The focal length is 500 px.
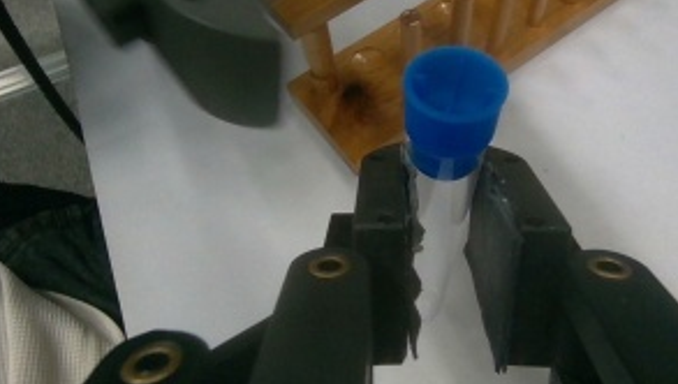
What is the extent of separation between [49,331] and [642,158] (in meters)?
0.327

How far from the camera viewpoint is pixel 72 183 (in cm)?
111.0

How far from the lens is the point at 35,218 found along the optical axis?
1.156ft

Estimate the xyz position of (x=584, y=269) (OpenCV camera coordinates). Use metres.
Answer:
(0.034, 0.011, 0.067)

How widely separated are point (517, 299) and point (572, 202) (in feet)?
0.607

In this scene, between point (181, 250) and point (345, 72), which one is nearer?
point (181, 250)

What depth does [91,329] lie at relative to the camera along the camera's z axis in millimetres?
302

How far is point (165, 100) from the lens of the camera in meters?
0.306

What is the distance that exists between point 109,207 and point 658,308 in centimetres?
26.8

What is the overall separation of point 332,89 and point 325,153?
3.5 centimetres

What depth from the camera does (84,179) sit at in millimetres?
1110

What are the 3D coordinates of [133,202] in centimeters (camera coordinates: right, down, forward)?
(-10.6, 0.5, 27.5)

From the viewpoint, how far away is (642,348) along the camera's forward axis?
0.052 meters

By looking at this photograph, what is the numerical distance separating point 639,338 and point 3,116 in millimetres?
1423

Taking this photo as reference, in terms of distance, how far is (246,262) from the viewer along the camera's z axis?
0.816 feet

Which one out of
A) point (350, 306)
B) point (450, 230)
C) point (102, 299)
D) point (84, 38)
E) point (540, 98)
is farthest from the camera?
point (84, 38)

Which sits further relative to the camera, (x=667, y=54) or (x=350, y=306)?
(x=667, y=54)

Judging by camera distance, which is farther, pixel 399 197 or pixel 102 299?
pixel 102 299

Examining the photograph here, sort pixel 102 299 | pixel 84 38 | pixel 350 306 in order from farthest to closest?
pixel 84 38, pixel 102 299, pixel 350 306

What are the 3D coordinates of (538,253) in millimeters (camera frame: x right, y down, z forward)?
(29, 9, 71)

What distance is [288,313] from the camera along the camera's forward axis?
62mm

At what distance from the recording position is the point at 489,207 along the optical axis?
83 millimetres

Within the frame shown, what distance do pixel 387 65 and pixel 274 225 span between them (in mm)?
106
